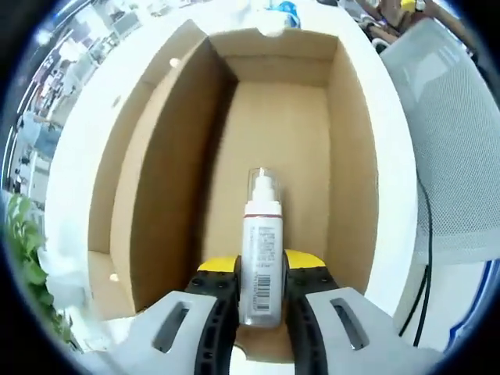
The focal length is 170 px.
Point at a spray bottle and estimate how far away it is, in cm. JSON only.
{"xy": [261, 250], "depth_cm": 10.3}
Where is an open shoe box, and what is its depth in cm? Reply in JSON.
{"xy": [348, 156], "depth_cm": 12.7}
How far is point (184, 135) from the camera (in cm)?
14.3
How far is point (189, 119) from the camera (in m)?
0.146
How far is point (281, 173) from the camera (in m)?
0.177
